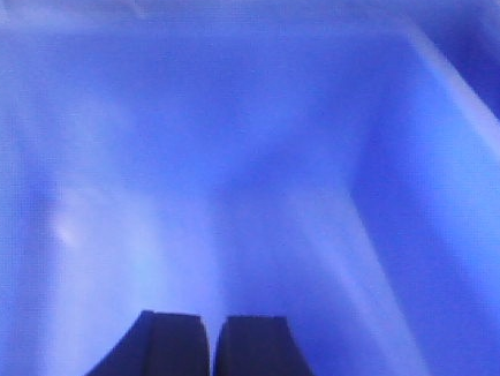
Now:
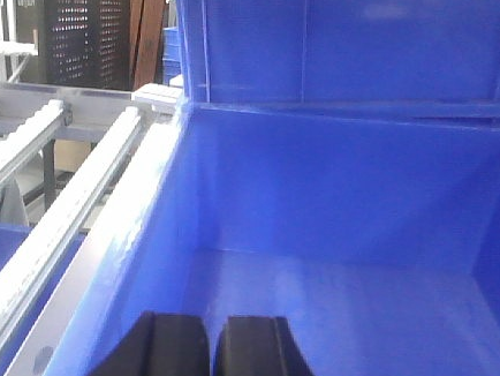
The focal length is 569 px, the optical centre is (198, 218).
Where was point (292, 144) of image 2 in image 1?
[124, 67]
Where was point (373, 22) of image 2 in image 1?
out of view
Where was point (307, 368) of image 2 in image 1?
on the gripper
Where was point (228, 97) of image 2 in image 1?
[30, 5]
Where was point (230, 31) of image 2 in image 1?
out of view
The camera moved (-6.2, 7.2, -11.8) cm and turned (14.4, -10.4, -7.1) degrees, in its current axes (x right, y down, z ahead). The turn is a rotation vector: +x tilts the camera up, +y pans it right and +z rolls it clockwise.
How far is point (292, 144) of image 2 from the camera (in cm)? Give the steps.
Match in image 1: (124, 67)
Lens distortion: small
Without the rotation = (124, 67) rotated by (-14.4, 10.4, 7.1) degrees = (239, 212)
Parallax in y = 212 - 144 = 68 px
Pixels from centre = 212 - 218 = -6 px
Depth = (focal length * move down - pixels from centre * move ahead) / parallax = (569 * 7.2 - (-6) * (-11.8)) / 68 = (4096.8 - 70.8) / 68 = 4026 / 68 = 59.2 cm
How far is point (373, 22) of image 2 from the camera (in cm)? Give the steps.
Match in image 1: out of view, so can't triangulate
Depth ~ 55.2 cm
